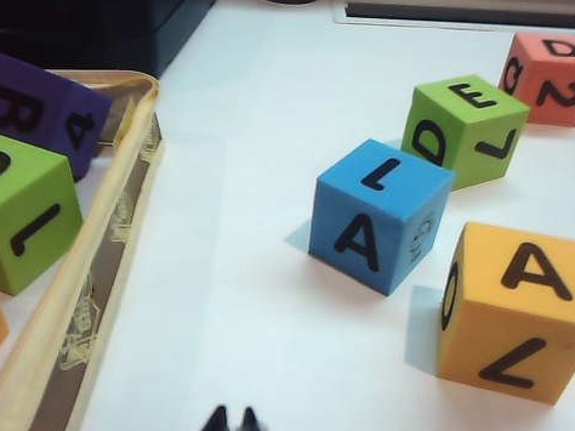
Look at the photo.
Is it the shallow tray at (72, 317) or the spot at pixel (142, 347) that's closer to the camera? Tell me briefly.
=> The shallow tray at (72, 317) sits closer.
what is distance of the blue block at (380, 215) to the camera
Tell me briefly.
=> I'd say 10.0 inches.
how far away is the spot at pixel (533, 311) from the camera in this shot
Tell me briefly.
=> Close to 8.2 inches.
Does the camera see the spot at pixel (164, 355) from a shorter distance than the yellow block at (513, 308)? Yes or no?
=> no
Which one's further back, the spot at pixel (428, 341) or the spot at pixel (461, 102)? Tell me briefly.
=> The spot at pixel (461, 102), it's more distant.
